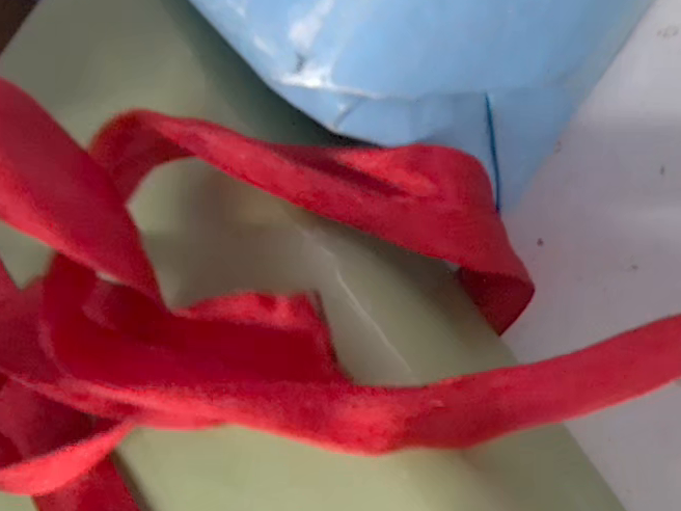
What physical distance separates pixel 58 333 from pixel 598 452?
4.25 inches

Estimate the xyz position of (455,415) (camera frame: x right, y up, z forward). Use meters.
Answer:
(0.017, -0.022, 0.100)

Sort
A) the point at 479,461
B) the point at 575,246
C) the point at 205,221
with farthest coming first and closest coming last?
the point at 575,246 → the point at 205,221 → the point at 479,461

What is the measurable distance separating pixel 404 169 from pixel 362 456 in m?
0.046

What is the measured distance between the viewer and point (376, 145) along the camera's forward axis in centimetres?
12.6

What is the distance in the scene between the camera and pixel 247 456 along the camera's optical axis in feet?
0.397

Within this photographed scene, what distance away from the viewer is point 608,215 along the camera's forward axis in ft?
0.500

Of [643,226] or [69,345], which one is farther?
[643,226]

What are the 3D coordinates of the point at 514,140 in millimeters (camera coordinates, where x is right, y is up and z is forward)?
(36, 22, 143)

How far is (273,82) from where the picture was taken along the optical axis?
11.0 cm

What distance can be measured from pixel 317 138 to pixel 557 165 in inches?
2.38

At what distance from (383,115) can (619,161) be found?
6.7 cm

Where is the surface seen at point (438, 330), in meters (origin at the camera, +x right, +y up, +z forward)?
(0.019, -0.013, 0.129)

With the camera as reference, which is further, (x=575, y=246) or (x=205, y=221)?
(x=575, y=246)

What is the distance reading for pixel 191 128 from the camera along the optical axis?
121 millimetres

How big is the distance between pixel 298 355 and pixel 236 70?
5.3 centimetres

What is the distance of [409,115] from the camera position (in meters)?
0.118

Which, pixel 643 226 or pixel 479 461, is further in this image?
pixel 643 226

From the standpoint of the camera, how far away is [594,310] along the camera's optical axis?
0.152 m

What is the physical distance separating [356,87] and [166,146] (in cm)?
3.8

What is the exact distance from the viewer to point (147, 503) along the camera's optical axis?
0.131 m

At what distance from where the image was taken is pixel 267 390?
105 millimetres

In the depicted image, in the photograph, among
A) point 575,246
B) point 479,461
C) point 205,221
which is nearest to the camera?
point 479,461
